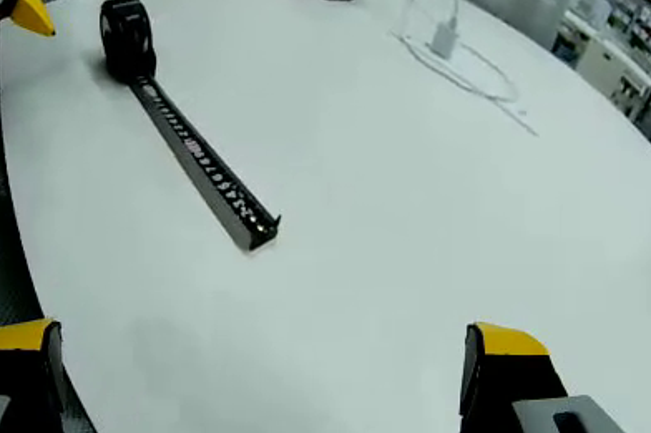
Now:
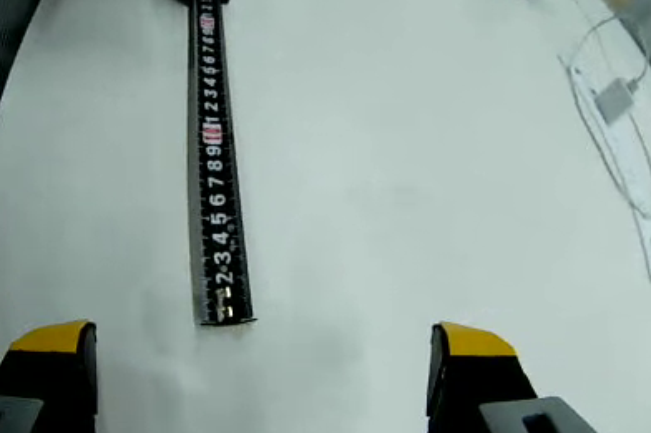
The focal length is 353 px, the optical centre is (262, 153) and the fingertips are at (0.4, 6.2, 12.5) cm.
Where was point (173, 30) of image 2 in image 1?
[124, 103]
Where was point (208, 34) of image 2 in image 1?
[155, 96]
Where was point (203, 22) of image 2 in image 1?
[147, 90]
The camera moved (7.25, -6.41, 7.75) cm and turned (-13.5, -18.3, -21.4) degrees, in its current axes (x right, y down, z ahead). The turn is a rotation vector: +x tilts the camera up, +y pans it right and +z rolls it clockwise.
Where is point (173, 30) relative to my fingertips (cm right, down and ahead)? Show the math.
In image 1: (124, 103)
Lens distortion: small
With the camera's turn undone = (124, 103) rotated by (13.5, 18.3, 21.4) degrees = (279, -7)
Disparity in x = 279 − 173 = 106 px
Pixels from centre = 279 − 262 = 17 px
Depth = (focal length × move right − pixels from centre × move ahead) ÷ disparity = (353 × 7.25 − 17 × 7.75) ÷ 106 = (2559.25 − 131.75) ÷ 106 = 2427.5 ÷ 106 = 22.9 cm
Right of the camera ≈ -6.2 cm
Down from the camera ≈ -8.5 cm
From the fingertips = (right, down, depth) − fingertips = (-6.2, -8.5, 22.9) − (0.4, 6.2, 12.5) = (-6.6, -14.7, 10.4) cm
If I closed now, would that point be between the fingertips? no
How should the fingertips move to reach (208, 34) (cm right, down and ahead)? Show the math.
In image 1: (155, 96)
Lens distortion: small
With the camera's turn undone = (155, 96) rotated by (13.5, 18.3, 21.4) degrees = (310, -6)
Disparity in x = 310 − 208 = 102 px
Pixels from centre = 310 − 262 = 48 px
Depth = (focal length × move right − pixels from centre × move ahead) ÷ disparity = (353 × 7.25 − 48 × 7.75) ÷ 102 = (2559.25 − 372) ÷ 102 = 2187.25 ÷ 102 = 21.4 cm
Right of the camera ≈ -3.4 cm
Down from the camera ≈ -7.6 cm
From the fingertips = (right, down, depth) − fingertips = (-3.4, -7.6, 21.4) − (0.4, 6.2, 12.5) = (-3.8, -13.8, 8.9) cm
If I closed now, would that point be between the fingertips? no
